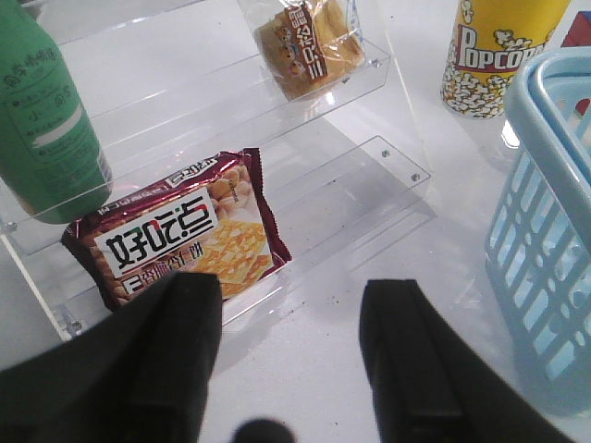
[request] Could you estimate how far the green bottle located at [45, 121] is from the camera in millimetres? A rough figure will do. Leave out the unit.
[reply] 265
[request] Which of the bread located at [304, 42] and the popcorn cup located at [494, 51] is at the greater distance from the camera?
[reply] popcorn cup
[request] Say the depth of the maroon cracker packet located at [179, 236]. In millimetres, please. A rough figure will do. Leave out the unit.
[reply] 322
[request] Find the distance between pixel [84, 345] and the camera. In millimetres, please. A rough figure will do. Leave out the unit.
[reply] 81
